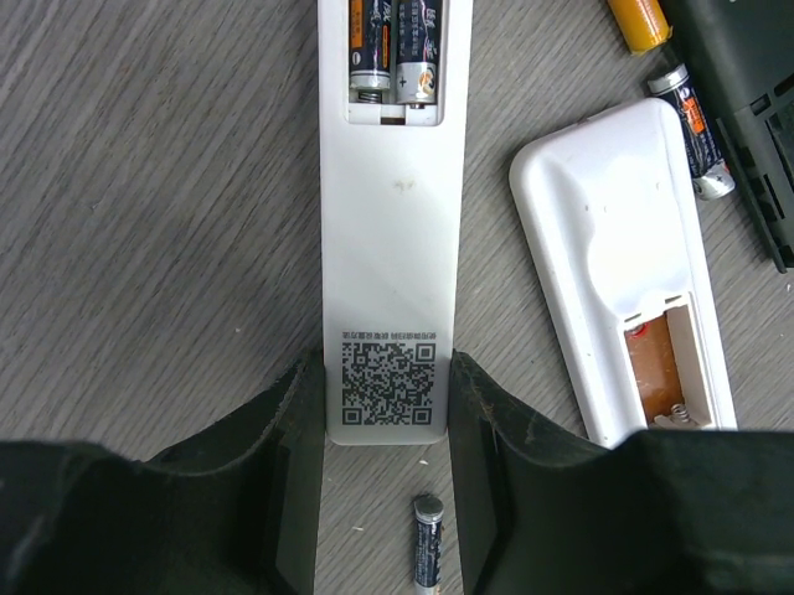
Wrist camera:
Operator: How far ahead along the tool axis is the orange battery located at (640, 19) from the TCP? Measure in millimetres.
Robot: About 58 millimetres, forward only.
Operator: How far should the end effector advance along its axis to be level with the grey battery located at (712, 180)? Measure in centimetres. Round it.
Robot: It's 4 centimetres.
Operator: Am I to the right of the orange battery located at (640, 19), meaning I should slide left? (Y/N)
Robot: N
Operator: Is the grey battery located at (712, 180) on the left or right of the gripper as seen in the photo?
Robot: Pretty sure it's right.
